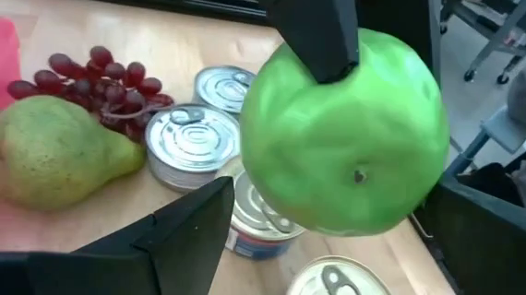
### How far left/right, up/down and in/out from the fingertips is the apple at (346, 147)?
0.4 centimeters to the right, 2.2 centimeters up, 1.8 centimeters back

